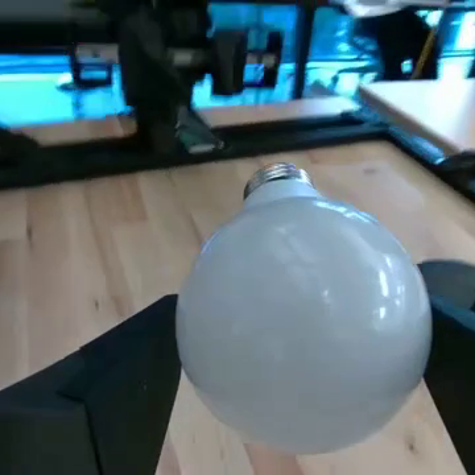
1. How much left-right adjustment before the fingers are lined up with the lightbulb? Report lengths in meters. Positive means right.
-0.004
